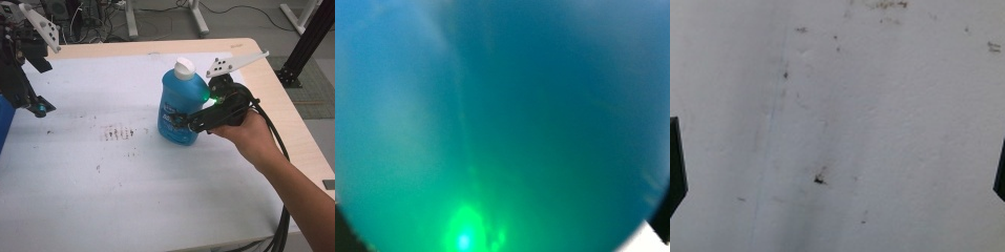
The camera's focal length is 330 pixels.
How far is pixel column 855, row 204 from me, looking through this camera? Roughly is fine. 232 mm
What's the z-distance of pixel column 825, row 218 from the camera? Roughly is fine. 233 mm
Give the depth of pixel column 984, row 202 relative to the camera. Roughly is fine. 232 mm
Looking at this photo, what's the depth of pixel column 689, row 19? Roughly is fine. 218 mm
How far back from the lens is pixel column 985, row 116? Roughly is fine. 226 mm
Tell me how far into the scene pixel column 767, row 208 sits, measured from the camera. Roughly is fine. 232 mm
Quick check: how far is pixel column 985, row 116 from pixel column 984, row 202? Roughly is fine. 59 mm
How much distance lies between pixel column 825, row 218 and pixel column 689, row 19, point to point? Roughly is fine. 168 mm
